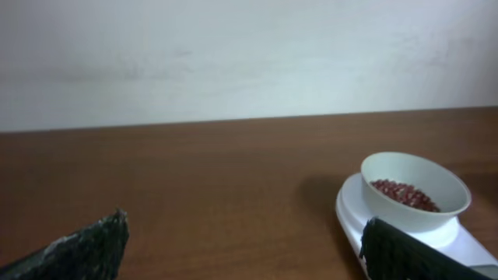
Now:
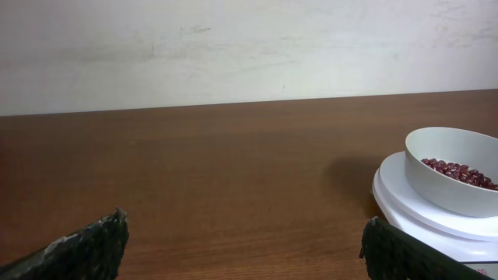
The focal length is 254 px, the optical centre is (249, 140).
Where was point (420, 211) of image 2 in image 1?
hidden
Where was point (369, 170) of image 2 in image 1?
[334, 189]
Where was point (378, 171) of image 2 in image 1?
[341, 190]
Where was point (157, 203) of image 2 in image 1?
[140, 224]
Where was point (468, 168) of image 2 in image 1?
[414, 188]
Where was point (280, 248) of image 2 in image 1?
[253, 264]
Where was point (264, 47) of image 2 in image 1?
[242, 71]
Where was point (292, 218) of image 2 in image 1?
[265, 235]
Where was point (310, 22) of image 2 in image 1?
[284, 49]
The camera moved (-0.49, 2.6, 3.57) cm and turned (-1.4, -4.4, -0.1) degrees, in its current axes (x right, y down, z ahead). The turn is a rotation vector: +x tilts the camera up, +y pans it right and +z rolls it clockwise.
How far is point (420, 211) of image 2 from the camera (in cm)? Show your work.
In image 1: hidden, so can't triangulate
Depth ≈ 26.5 cm
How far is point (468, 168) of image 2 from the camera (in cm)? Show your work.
In image 1: (414, 188)
Lens distortion: small
Without the rotation = (414, 188) rotated by (1.4, 4.4, 0.1) degrees = (442, 184)
Shift in x = 442 - 468 = -26 px
Pixels from centre = 442 - 249 = 193 px
Depth = (focal length * move right - pixels from centre * move ahead) / shift = (254 * (-0.49) - 193 * 3.57) / (-26) = (-124.46 - 689.01) / (-26) = -813.47 / (-26) = 31.3 cm
